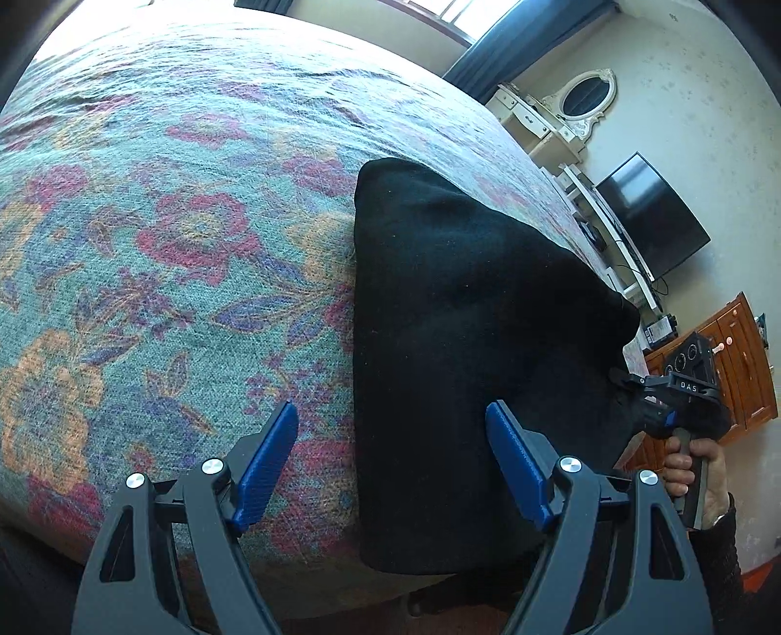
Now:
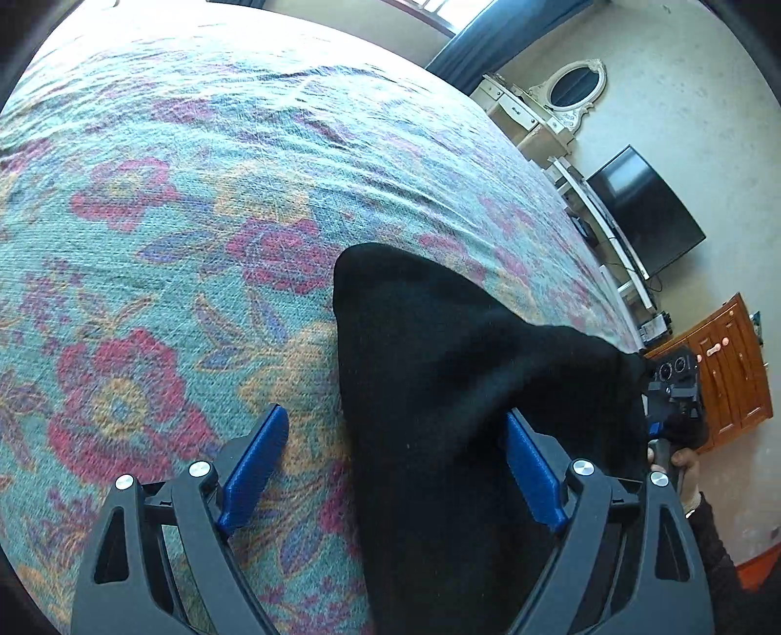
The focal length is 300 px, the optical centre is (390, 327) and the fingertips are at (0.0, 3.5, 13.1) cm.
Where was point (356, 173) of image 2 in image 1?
[371, 142]
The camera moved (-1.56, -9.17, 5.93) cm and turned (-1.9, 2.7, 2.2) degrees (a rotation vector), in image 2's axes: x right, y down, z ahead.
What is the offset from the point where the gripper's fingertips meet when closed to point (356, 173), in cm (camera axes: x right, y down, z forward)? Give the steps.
In image 1: (371, 142)
Lens distortion: too large to triangulate
Estimated depth ~ 23.9 cm
Right of the camera ~ -3.0 cm
Down from the camera ~ -13.6 cm
Offset = (right, down, depth) - fingertips = (-3.0, -13.6, 23.9) - (0.0, 3.5, 13.1) = (-3.0, -17.1, 10.8) cm
Between the fingers? no
